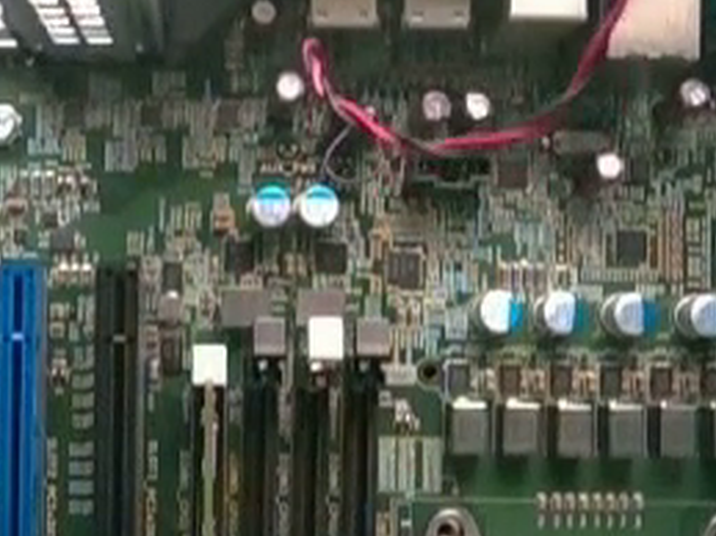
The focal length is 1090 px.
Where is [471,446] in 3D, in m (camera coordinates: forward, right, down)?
(0.221, 0.022, 0.036)

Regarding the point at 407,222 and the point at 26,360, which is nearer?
the point at 26,360

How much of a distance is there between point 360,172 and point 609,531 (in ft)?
0.293

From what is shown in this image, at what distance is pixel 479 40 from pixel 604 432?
8.3cm

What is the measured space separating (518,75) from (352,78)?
0.034 metres

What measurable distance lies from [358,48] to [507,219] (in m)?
0.046

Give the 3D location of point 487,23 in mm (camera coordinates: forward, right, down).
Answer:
(219, 24, -47)

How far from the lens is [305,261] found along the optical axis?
0.226 meters

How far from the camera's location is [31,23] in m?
0.196

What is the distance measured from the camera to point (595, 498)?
0.755 ft

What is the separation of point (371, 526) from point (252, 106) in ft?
0.293

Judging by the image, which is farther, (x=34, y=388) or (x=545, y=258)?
(x=545, y=258)

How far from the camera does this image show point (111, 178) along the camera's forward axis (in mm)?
222

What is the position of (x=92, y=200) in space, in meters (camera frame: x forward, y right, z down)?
(0.221, -0.055, -0.014)

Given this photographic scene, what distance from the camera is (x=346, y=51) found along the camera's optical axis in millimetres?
227

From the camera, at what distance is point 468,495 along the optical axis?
227mm

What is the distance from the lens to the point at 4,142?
21.8 centimetres

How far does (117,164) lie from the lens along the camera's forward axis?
0.223m

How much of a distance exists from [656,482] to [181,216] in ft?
0.365

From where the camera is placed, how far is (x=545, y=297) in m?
0.226

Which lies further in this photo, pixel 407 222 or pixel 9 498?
pixel 407 222
